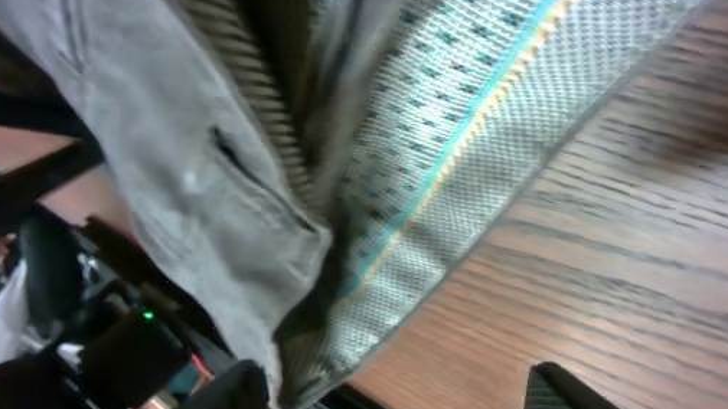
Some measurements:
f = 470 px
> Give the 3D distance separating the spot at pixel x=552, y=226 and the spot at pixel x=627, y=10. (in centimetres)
6.0 centimetres
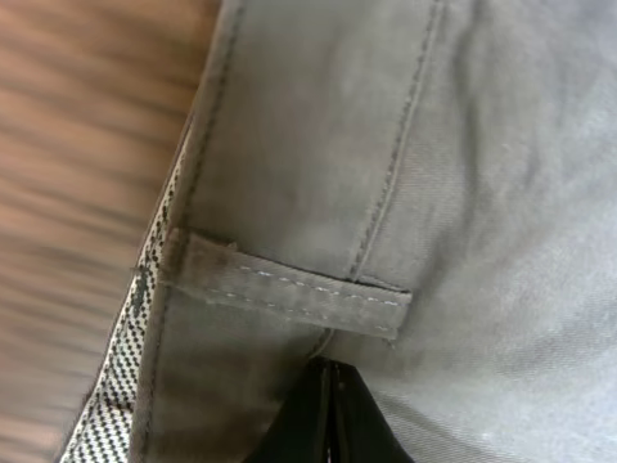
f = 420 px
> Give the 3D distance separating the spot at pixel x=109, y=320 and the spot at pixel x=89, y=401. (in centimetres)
2.0 centimetres
